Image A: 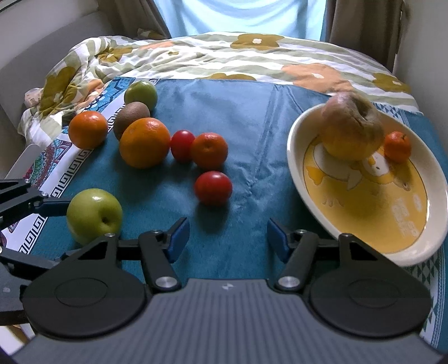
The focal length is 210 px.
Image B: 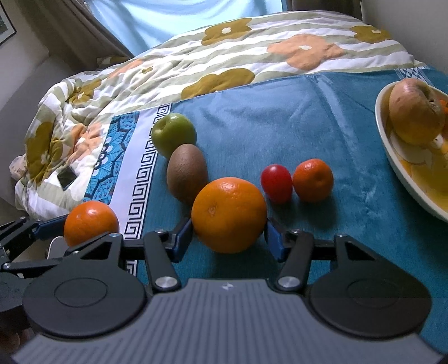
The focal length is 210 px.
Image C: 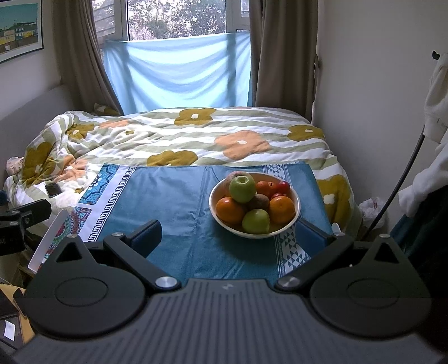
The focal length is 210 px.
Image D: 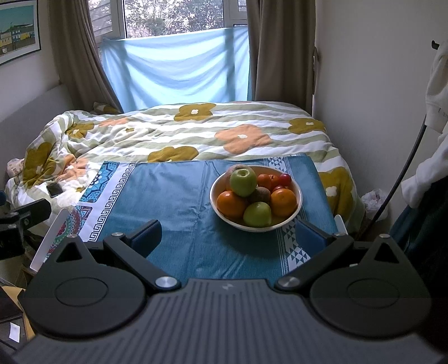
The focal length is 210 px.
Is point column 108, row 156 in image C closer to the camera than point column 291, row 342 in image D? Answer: nope
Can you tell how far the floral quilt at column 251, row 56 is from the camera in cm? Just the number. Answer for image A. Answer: 85.3
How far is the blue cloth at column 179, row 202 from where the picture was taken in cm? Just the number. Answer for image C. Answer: 50.3
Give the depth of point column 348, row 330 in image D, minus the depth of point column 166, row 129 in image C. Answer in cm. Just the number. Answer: -127.2
